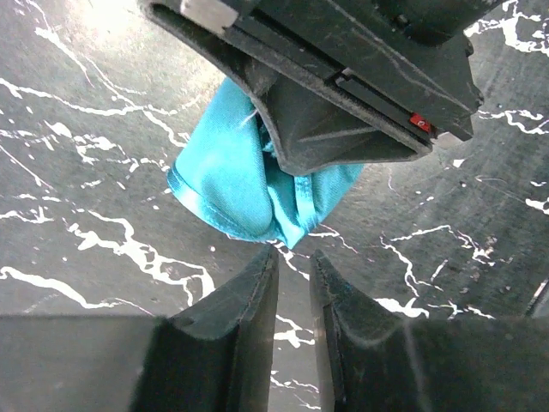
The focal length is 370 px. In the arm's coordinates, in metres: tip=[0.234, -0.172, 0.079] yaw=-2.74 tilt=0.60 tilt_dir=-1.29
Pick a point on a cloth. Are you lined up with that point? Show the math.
Cloth: at (265, 205)
Where the gripper would land if lowered straight down: (286, 220)
Offset right in the image ≈ -0.010 m
Offset up in the image ≈ 0.010 m
Image right, in the arm's axes = (cos(yaw), sin(yaw)) = (cos(-2.74), sin(-2.74)) = (-0.920, -0.391)
Image up, in the arm's axes = (-sin(yaw), cos(yaw)) = (0.391, -0.920)
Move = offset right × image right + offset up × image up = -0.010 × (-0.920, -0.391) + 0.010 × (0.391, -0.920) = (0.013, -0.005) m
New position = tip + move = (0.234, -0.172) + (0.013, -0.005) = (0.247, -0.177) m
Distance to move = √(0.013² + (-0.005)²) = 0.014 m
Lined up (within 0.02 m)? 0.014 < 0.02, so yes
